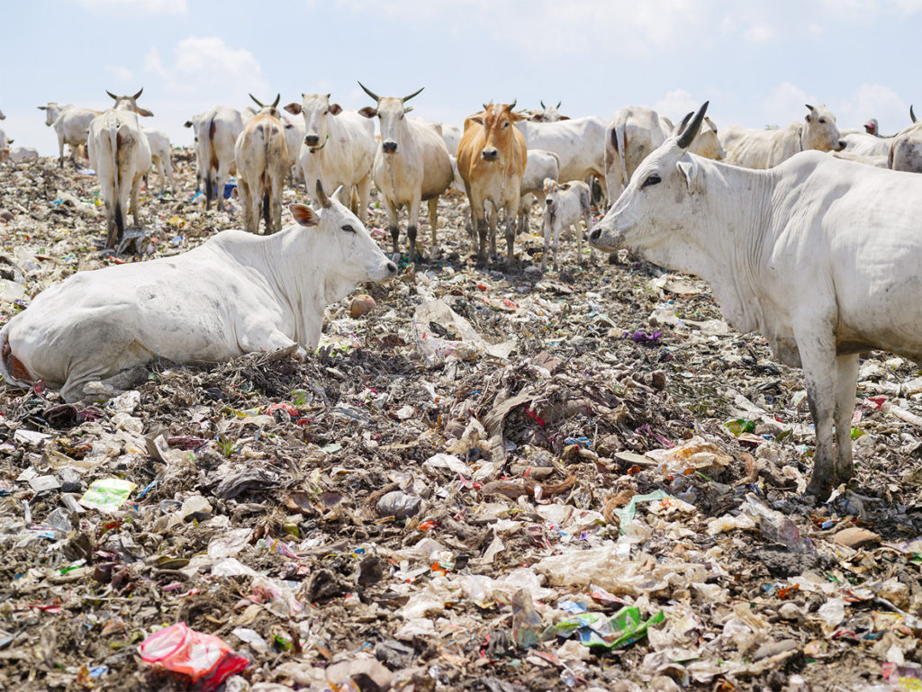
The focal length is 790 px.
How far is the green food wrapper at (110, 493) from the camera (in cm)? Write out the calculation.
Edge pixels: (79, 503), (135, 485)
Actual span: about 31.1 cm
Apparent span = sqrt((135 - 79)^2 + (503 - 485)^2) = 59 px
Distance from the camera = focal length * actual span / apparent span = 790 * 31.1 / 59 = 416.4 cm
